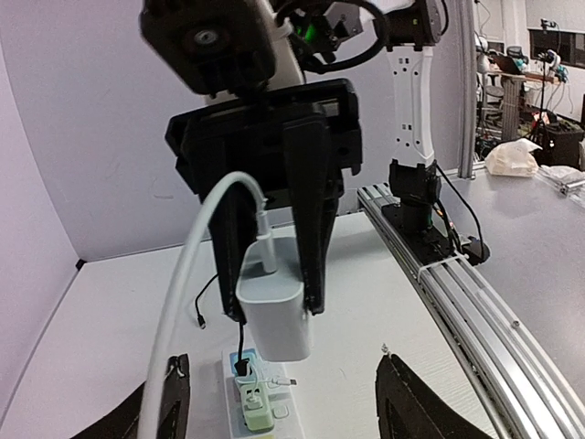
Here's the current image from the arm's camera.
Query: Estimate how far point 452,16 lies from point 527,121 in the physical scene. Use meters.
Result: Straight line: 2.757 m.
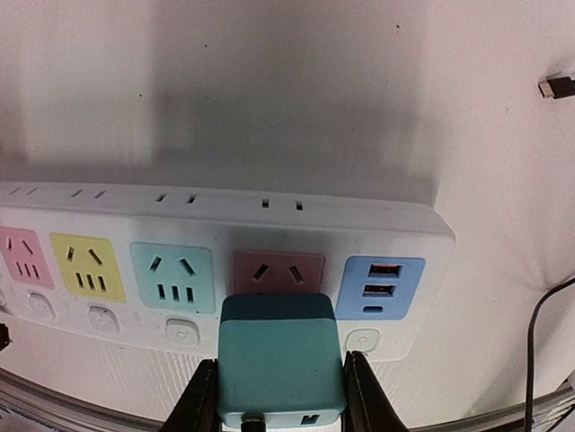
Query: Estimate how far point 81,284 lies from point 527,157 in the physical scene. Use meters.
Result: Straight line: 0.229 m.
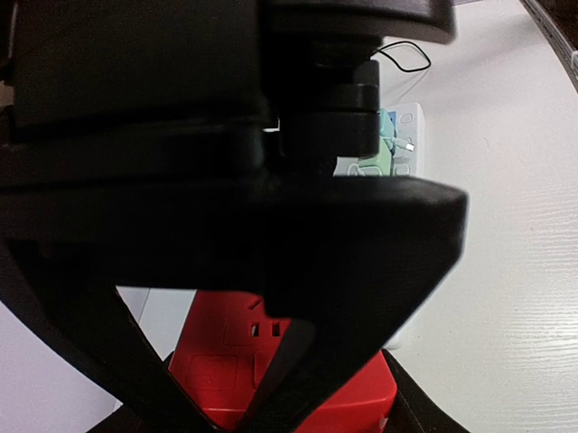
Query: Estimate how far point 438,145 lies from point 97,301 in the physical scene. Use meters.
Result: Straight line: 0.393 m.
